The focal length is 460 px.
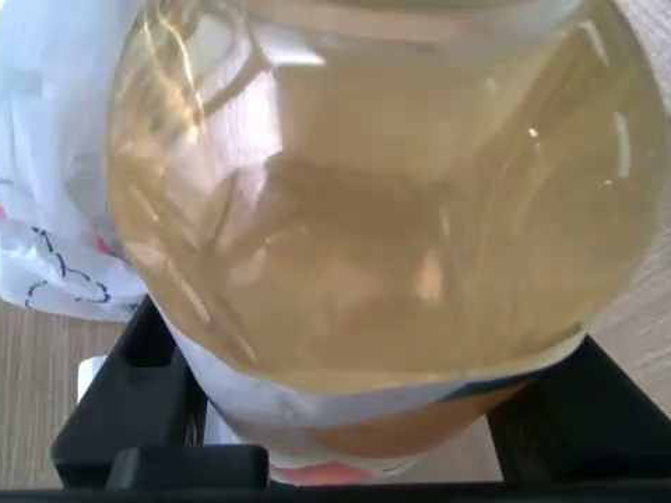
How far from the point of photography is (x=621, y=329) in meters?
0.373

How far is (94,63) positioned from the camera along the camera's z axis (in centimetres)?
29.6

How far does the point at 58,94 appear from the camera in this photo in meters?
0.286

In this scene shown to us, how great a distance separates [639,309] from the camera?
0.360 metres

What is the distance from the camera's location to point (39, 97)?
28.0cm

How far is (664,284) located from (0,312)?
1.479 ft

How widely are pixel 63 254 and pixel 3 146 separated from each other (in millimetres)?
106

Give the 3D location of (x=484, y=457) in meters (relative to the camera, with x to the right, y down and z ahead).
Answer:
(0.102, 0.143, 0.328)

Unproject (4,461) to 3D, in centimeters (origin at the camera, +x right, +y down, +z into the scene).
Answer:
(-17.6, 11.3, 22.6)

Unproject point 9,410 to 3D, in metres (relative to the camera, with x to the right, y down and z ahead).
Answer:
(-0.185, 0.090, 0.241)

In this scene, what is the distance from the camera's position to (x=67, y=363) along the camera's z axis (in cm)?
26.7

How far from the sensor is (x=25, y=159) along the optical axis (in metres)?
0.273

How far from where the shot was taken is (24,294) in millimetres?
260

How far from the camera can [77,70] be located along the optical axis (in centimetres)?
29.3
